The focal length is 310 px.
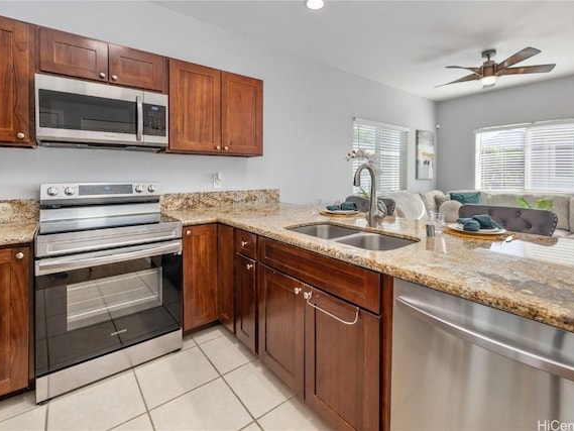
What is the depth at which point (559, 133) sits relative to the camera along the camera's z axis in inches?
174

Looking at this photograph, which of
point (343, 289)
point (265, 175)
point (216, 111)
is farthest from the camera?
point (265, 175)

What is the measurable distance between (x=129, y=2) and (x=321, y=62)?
2.14 meters

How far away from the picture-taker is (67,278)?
5.56 ft

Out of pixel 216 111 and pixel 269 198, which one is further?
pixel 269 198

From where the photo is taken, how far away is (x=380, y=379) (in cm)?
112

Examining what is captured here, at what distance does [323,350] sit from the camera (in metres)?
1.39

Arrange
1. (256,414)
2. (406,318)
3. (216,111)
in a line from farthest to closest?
1. (216,111)
2. (256,414)
3. (406,318)

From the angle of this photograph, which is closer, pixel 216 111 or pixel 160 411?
pixel 160 411

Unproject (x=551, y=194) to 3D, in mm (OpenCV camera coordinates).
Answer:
(3911, -315, 4376)

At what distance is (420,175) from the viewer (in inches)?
214

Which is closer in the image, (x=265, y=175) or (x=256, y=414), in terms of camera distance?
(x=256, y=414)

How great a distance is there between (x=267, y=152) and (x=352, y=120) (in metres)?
1.58

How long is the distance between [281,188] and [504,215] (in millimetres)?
2171

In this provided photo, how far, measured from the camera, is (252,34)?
122 inches

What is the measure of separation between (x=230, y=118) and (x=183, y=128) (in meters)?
0.44

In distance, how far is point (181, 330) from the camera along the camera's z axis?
7.08ft

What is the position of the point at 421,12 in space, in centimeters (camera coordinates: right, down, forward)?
(119, -179, 265)

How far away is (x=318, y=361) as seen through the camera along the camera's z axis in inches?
56.1

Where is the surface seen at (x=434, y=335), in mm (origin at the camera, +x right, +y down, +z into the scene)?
(498, 404, 1012)

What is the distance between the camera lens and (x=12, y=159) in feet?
6.86

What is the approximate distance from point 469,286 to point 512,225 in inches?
55.1

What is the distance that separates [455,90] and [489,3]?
9.12 feet
